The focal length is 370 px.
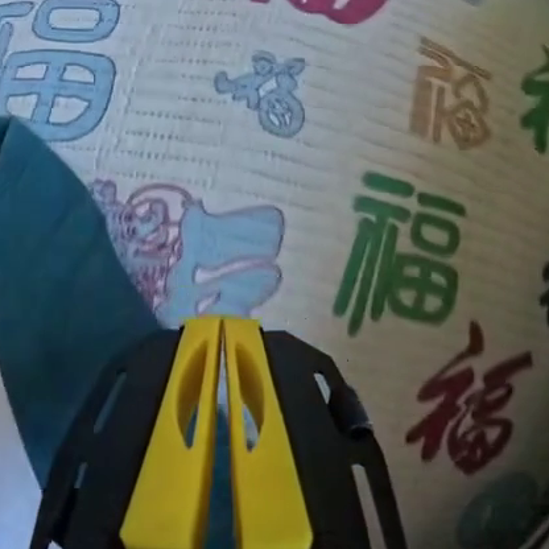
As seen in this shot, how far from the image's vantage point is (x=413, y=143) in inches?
11.19

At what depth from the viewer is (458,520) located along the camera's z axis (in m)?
0.32

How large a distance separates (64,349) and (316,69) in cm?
28.7

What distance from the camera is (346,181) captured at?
0.910 feet

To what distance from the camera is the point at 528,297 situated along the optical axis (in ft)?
1.02

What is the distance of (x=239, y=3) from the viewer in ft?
0.85

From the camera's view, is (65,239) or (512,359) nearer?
(65,239)

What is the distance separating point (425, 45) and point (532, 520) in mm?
530

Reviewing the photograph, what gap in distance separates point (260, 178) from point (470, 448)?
31.0 centimetres

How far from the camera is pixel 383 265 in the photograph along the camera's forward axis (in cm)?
28.5

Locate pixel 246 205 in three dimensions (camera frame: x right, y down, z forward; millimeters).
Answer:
(-20, -50, 267)

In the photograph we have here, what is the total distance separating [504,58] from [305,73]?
0.678 feet

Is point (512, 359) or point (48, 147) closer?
point (48, 147)

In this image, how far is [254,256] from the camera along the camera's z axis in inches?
10.59

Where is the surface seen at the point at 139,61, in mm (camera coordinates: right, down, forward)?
(-97, -166, 250)

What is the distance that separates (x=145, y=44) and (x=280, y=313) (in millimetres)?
232

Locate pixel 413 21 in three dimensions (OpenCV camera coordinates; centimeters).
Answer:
(12.6, -22.2, 27.9)

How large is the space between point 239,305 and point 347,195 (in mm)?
115

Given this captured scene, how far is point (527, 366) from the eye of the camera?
1.039 ft

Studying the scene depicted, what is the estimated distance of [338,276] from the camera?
28.0cm
